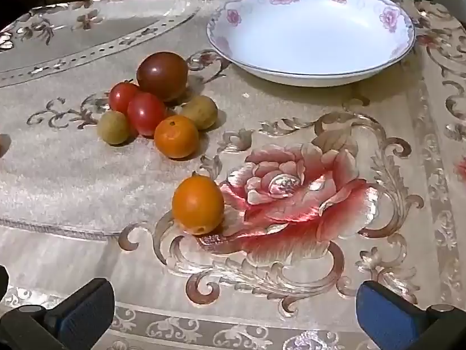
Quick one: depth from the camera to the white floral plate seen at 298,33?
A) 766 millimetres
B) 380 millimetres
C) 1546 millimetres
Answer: B)
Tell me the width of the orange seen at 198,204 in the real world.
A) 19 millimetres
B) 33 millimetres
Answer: B)
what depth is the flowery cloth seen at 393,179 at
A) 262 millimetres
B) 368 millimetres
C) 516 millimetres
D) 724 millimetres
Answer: A)
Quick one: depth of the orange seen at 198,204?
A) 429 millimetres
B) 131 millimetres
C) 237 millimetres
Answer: C)
